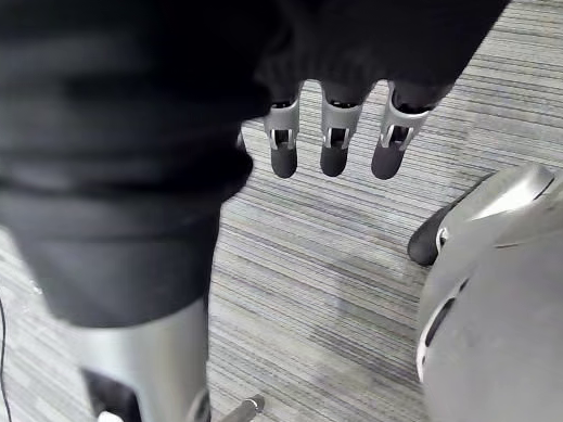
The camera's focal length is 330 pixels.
Query: Checking: how far is the point at <234, 291> from my camera right now (cm)? Use a full sentence.
Result: Relative to the camera, the point at <234, 291> sits at a depth of 65.2 cm.
Query: Which one's further back, the point at <395, 32> or the point at <264, 272>? Use a full sentence.
Result: Of the point at <395, 32> and the point at <264, 272>, the one with the larger depth is the point at <264, 272>.
Query: is the point at <245, 140> behind the point at <330, 385> depth-wise
Result: Yes.
Query: what depth is the point at <477, 103> at
Report lengths in cm. Use a full sentence.
Result: The point at <477, 103> appears at a camera distance of 56.5 cm.
Query: Tell me how far into the scene the point at <118, 325> sits, measured from the camera. Report lengths in cm. Use a full sentence.
Result: In this image, the depth of the point at <118, 325> is roughly 6.7 cm.
Query: need distance the point at <395, 32> to the point at <330, 385>
Report lengths in cm. Use a full sentence.
Result: The real-world distance between the point at <395, 32> and the point at <330, 385> is approximately 61.8 cm.
Query: The point at <118, 325> is how far from the point at <245, 140> (cm)? Use a full sentence.
Result: The actual distance between the point at <245, 140> and the point at <118, 325> is close to 64.2 cm.
Query: Kindly provide the distance between the point at <477, 103> and the point at <264, 272>. Report lengths in cm. Use a full sentence.
Result: The real-world distance between the point at <477, 103> and the point at <264, 272> is approximately 47.6 cm.
